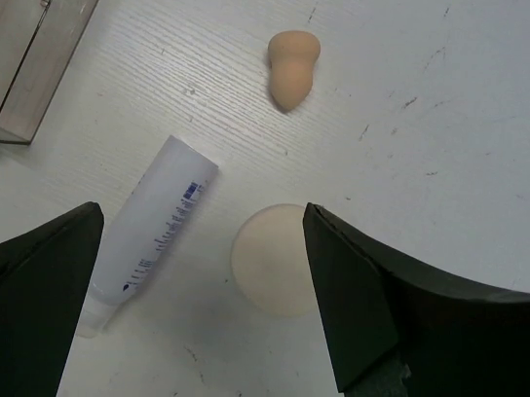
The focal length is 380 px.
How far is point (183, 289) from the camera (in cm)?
31.1
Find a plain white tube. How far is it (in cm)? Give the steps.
Position in the image: (145, 226)
Endpoints: (111, 225), (158, 257)
Apparent size = √((158 − 111)² + (257 − 225)²) = 57 px
Physical size ≈ 4.1 cm
Depth = focal length × physical size ÷ apparent size = 380 × 4.1 ÷ 57 = 27.3 cm
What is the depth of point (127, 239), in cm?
27.1
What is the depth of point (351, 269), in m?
0.098
